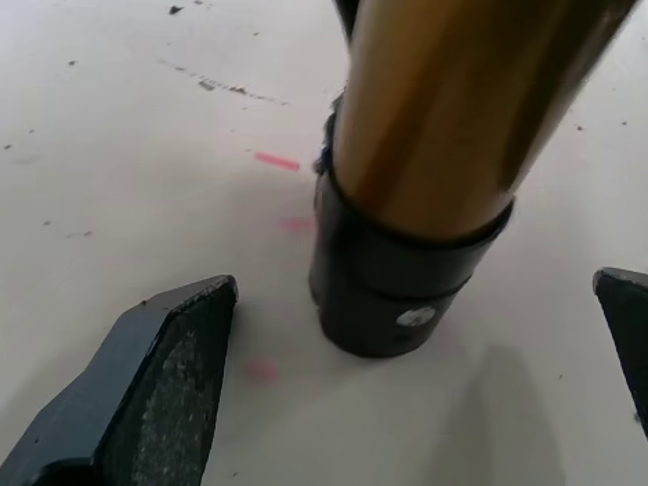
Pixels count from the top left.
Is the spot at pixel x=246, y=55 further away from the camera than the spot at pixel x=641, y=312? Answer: Yep
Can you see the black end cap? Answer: Yep
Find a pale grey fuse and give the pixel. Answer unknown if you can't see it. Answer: unknown
